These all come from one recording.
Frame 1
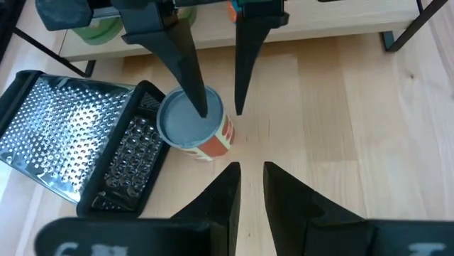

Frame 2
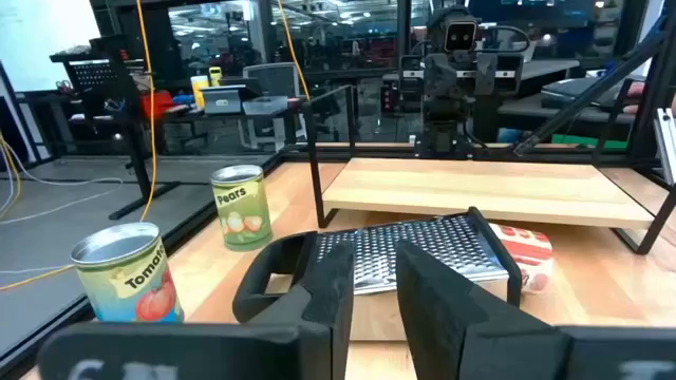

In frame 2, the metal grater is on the right.
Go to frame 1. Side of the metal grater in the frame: left.
